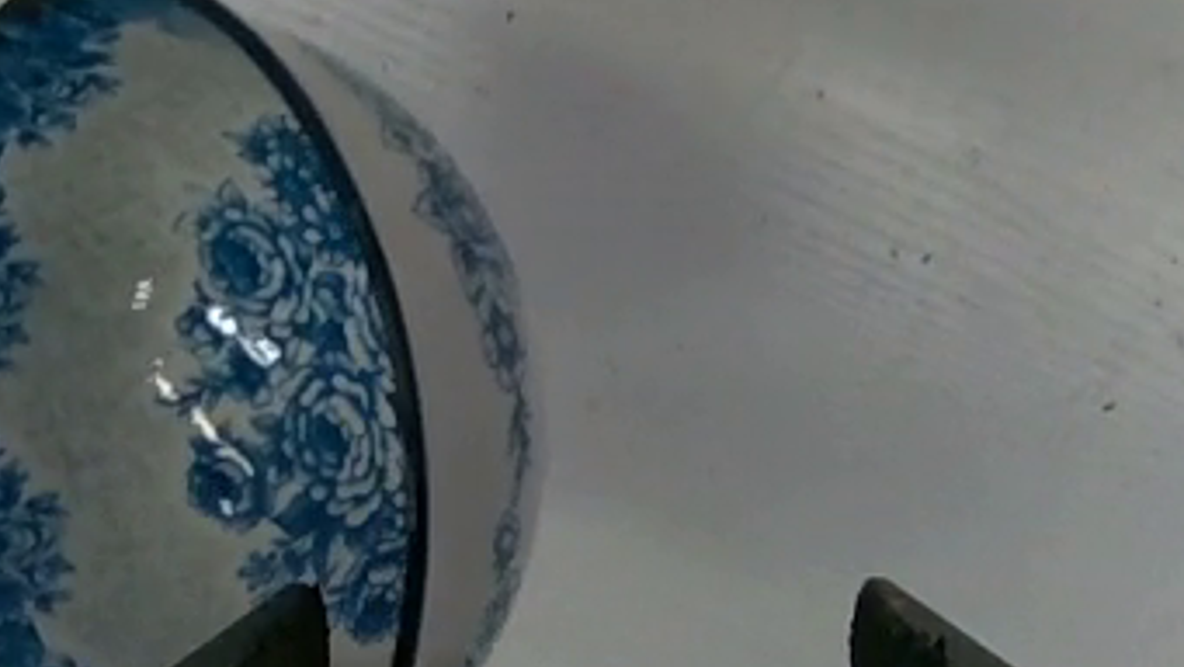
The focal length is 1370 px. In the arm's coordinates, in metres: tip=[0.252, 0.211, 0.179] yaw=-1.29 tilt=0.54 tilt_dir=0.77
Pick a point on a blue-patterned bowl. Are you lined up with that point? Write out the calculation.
Blue-patterned bowl: at (217, 359)
Going straight down, the gripper lands at: (805, 208)
Offset right in the image ≈ -0.075 m
Offset up in the image ≈ 0.000 m
Image right, in the arm's axes = (cos(yaw), sin(yaw)) = (cos(-1.29), sin(-1.29)) = (0.277, -0.961)
Image up, in the arm's axes = (-sin(yaw), cos(yaw)) = (0.961, 0.277)
Move = offset right × image right + offset up × image up = -0.075 × (0.277, -0.961) + 0.000 × (0.961, 0.277) = (-0.021, 0.072) m
New position = tip + move = (0.252, 0.211) + (-0.021, 0.072) = (0.231, 0.283) m
Distance to move = √((-0.021)² + 0.072²) = 0.075 m
Lined up (within 0.02 m)? 0.075 ≥ 0.02, so no
